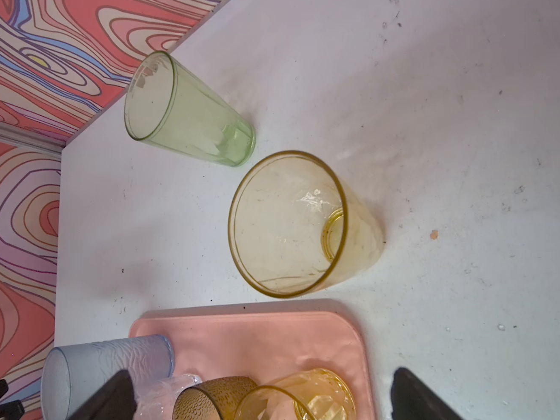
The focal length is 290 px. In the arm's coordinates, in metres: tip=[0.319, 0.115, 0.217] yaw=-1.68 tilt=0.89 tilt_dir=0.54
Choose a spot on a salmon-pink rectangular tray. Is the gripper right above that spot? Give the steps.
Salmon-pink rectangular tray: at (258, 345)
Where the gripper would land: (390, 319)
Error right in the picture ≈ -0.146 m
Error up in the picture ≈ -0.037 m
Picture right, in the arm's axes = (cos(yaw), sin(yaw)) = (cos(-1.68), sin(-1.68)) = (-0.109, -0.994)
Picture up, in the arm's axes = (-sin(yaw), cos(yaw)) = (0.994, -0.109)
Move = error right × picture right + error up × picture up = -0.146 × (-0.109, -0.994) + (-0.037) × (0.994, -0.109) = (-0.021, 0.149) m
New position = tip + move = (0.319, 0.115) + (-0.021, 0.149) = (0.298, 0.264) m
Length of the move = √((-0.021)² + 0.149²) = 0.150 m
Lined up (within 0.02 m)? 0.150 ≥ 0.02, so no
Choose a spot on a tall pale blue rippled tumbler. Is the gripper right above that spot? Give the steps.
Tall pale blue rippled tumbler: at (79, 367)
Where the gripper would land: (390, 319)
Error right in the picture ≈ -0.295 m
Error up in the picture ≈ -0.053 m
Picture right, in the arm's axes = (cos(yaw), sin(yaw)) = (cos(-1.68), sin(-1.68)) = (-0.109, -0.994)
Picture up, in the arm's axes = (-sin(yaw), cos(yaw)) = (0.994, -0.109)
Move = error right × picture right + error up × picture up = -0.295 × (-0.109, -0.994) + (-0.053) × (0.994, -0.109) = (-0.021, 0.299) m
New position = tip + move = (0.319, 0.115) + (-0.021, 0.299) = (0.298, 0.414) m
Length of the move = √((-0.021)² + 0.299²) = 0.300 m
Lined up (within 0.02 m)? 0.300 ≥ 0.02, so no
